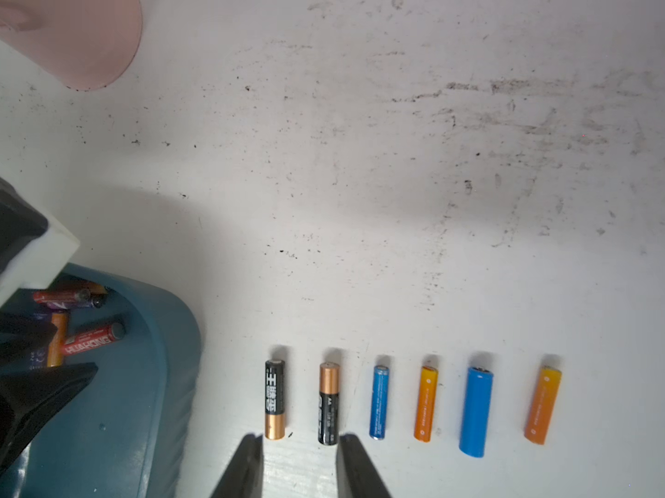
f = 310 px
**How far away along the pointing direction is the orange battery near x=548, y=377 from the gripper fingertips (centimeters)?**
Around 8.1 cm forward.

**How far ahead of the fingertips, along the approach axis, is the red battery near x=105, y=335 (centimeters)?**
12.4 cm in the pointing direction.

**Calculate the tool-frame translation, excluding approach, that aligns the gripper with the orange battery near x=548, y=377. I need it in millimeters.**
It's 154 mm right and 47 mm down in the gripper's frame.

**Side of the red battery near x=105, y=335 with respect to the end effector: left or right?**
I'd say left.

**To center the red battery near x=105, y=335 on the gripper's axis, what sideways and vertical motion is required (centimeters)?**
Aligning the claw with the red battery near x=105, y=335 in the end effector's frame takes 14.0 cm left and 5.2 cm down.

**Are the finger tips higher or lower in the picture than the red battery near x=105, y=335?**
In the picture, the finger tips appear lower than the red battery near x=105, y=335.

